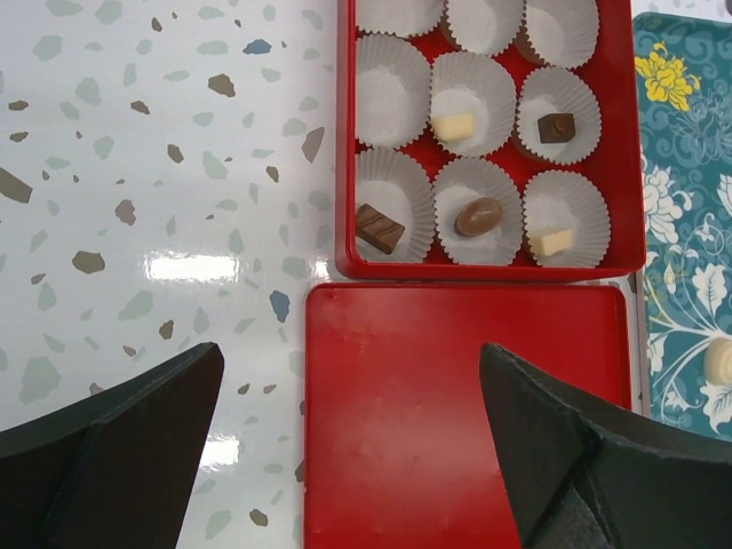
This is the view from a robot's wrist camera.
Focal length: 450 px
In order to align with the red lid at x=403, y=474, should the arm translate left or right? right
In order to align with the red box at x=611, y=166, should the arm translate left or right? right
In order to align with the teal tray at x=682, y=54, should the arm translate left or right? right
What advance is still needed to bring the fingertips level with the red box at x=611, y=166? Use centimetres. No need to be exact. 19 centimetres
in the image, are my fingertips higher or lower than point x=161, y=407 higher
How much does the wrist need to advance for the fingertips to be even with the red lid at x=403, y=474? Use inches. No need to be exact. 1 inch
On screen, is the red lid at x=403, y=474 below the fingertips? yes
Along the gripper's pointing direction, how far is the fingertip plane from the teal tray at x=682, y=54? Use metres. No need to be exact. 0.32 metres
